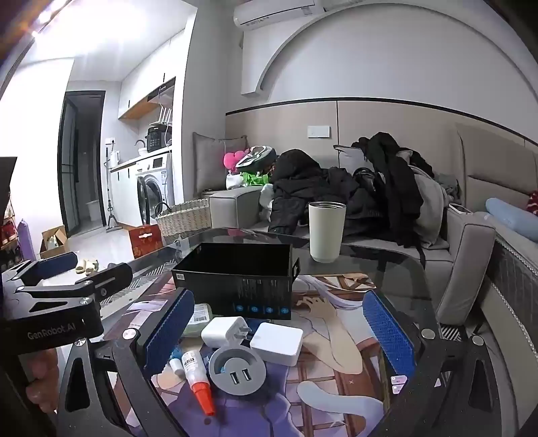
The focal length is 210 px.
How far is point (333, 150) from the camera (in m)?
1.406
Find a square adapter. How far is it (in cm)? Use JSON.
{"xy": [277, 341], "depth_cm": 21.6}
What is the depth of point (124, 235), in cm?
204.7
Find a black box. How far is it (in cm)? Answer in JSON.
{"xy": [235, 279], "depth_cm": 26.8}
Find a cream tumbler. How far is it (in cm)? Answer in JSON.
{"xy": [326, 232], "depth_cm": 44.3}
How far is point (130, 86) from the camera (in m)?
1.782
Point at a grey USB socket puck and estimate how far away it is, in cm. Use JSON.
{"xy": [237, 370], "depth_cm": 16.9}
